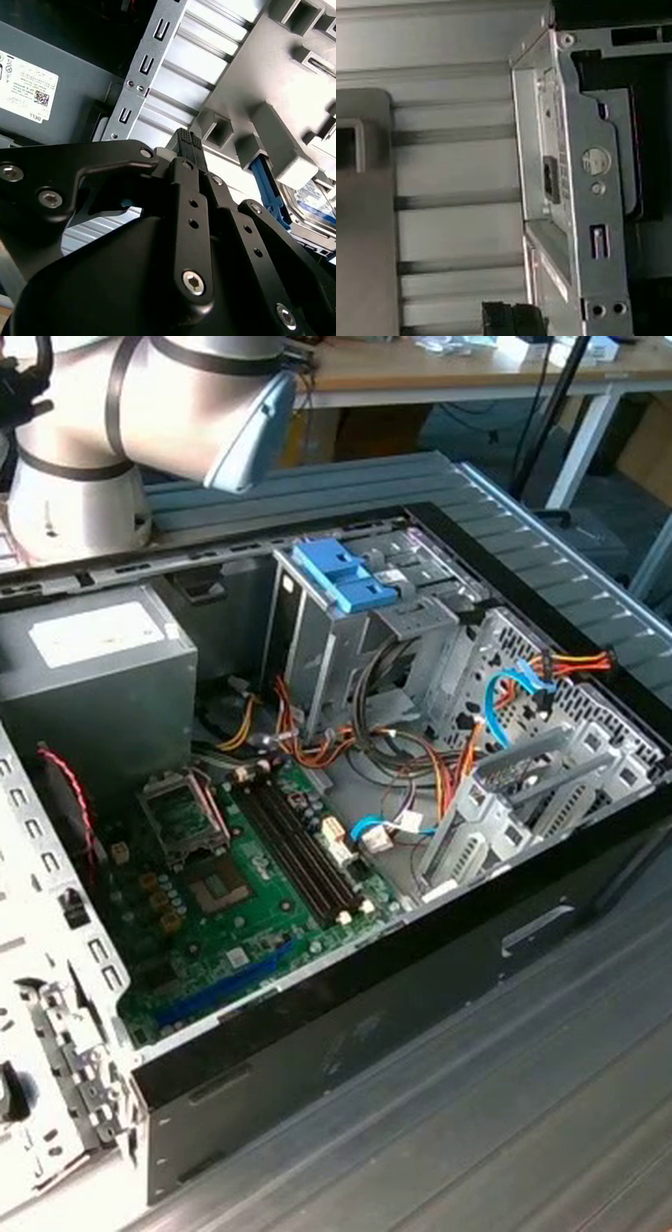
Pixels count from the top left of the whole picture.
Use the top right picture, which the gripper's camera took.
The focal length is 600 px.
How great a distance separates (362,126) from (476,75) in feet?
0.274

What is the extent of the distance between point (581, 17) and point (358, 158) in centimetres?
16.9

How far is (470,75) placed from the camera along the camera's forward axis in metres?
0.372

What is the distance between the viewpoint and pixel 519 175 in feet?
1.242

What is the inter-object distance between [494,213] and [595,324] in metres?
0.176

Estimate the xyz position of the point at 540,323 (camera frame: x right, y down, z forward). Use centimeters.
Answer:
(0.9, 3.7, 15.0)

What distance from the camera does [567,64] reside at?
20.6cm

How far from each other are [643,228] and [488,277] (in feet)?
0.578

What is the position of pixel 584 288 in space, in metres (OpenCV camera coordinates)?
(0.027, 0.040, 0.208)

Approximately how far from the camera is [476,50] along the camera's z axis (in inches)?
14.60

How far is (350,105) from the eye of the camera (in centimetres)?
36.4

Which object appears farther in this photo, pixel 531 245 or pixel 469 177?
pixel 469 177

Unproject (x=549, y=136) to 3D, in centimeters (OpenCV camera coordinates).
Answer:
(2.5, -1.8, 34.1)

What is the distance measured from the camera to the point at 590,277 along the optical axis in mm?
208

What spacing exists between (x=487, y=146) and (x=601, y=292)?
18.1cm

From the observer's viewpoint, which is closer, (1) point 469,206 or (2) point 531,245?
(2) point 531,245

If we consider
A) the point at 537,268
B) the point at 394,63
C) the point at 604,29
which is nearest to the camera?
the point at 604,29

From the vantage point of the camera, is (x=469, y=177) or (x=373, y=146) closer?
(x=373, y=146)

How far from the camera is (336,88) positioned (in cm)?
36.4

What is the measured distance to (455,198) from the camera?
1.236 ft

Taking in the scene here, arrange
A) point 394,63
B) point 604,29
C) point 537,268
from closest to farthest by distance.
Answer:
1. point 604,29
2. point 537,268
3. point 394,63

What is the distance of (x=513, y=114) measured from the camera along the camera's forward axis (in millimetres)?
375

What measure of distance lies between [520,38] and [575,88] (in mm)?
177
